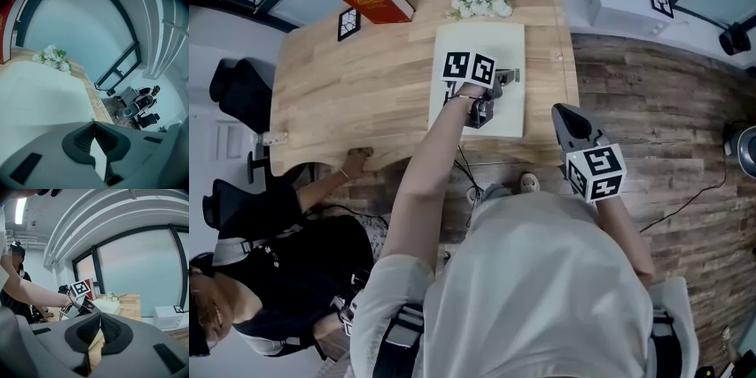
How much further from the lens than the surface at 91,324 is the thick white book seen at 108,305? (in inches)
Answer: 10.9 inches
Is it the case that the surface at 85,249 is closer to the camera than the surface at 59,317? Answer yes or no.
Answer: No
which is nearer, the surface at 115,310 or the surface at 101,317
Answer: The surface at 101,317
